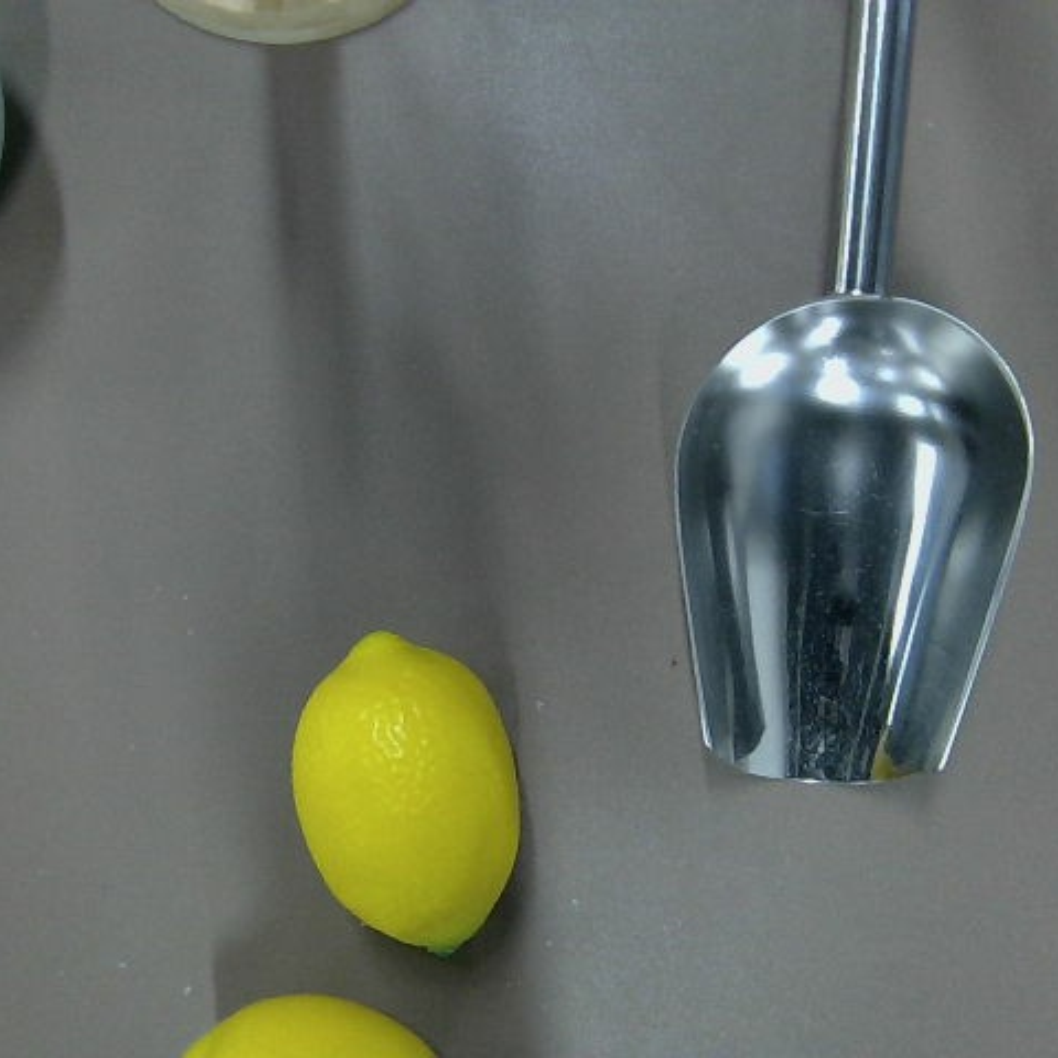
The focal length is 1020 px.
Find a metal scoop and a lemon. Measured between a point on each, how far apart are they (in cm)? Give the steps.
Metal scoop: pixel (856, 439), depth ≈ 29.0 cm
Lemon: pixel (402, 754), depth ≈ 27.9 cm
Offset in the image plane ≈ 15.5 cm
Depth offset = 29.0 - 27.9 = 1.1 cm
Distance = √(offset in the image plane² + depth offset²) = √(15.5² + 1.1²) = 15.5 cm
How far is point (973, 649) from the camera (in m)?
0.298
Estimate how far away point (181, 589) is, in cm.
35.3
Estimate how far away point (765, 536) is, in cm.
30.0
